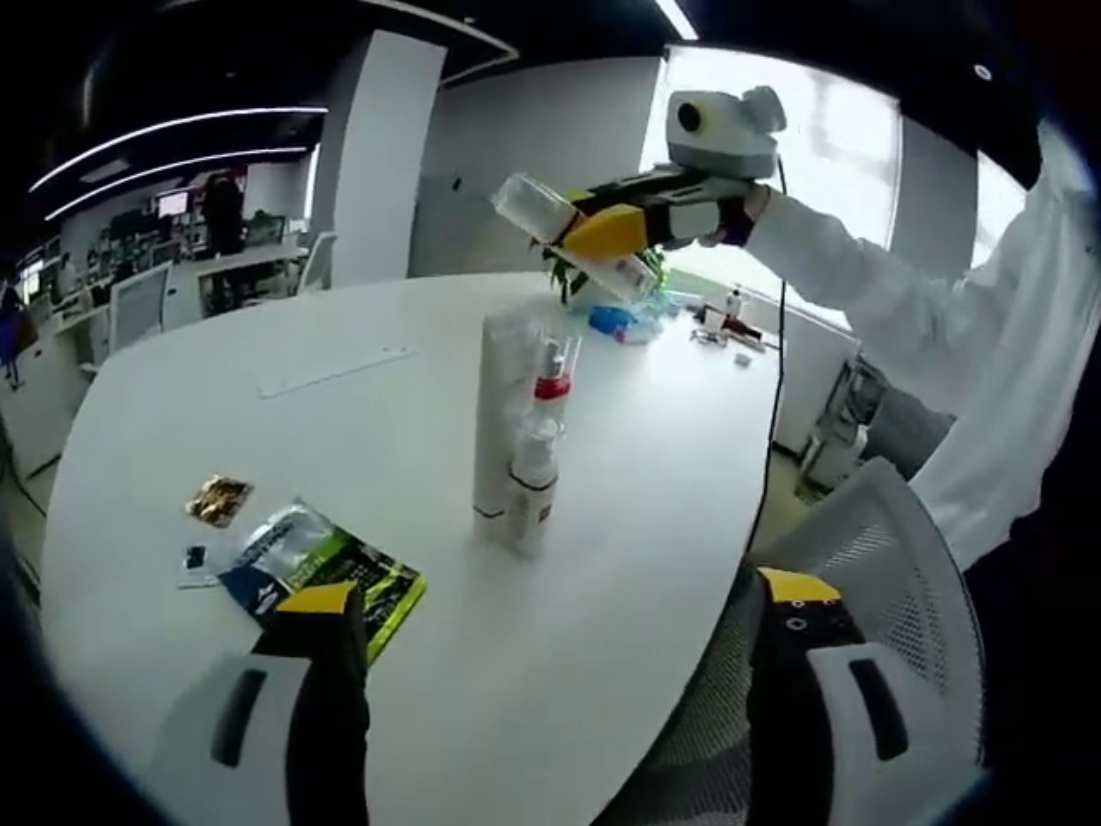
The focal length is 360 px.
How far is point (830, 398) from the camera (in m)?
1.799
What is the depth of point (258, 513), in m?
0.242
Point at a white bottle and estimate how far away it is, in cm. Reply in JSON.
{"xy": [534, 474], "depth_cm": 23.8}
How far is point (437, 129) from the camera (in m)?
2.954
